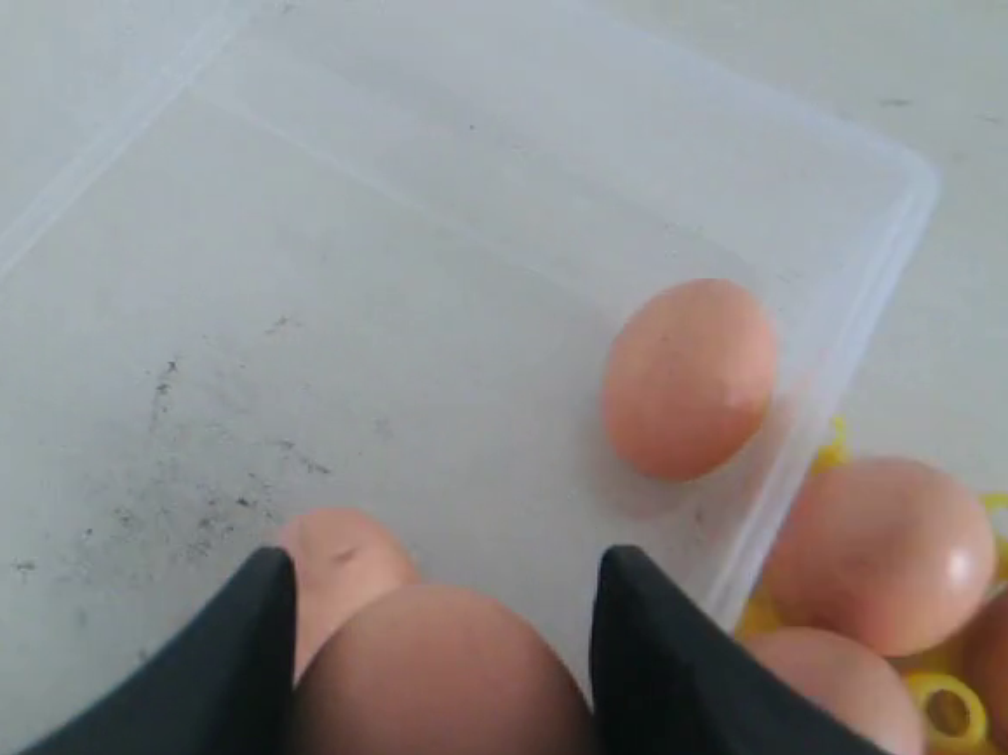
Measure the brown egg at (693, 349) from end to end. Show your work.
Physical size ≈ 5.4 cm
Edges: (672, 479), (706, 279)
Size in pixels = √((706 − 672)² + (479 − 279)²) = 203 px
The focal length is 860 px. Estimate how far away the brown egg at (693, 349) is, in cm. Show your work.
Depth = focal length × physical size / size in pixels = 860 × 5.4 / 203 = 22.9 cm
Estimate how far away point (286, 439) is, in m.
0.248
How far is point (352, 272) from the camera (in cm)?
27.2
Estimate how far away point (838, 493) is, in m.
0.178
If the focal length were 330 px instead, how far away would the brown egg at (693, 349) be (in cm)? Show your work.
Depth = focal length × physical size / size in pixels = 330 × 5.4 / 203 = 8.8 cm
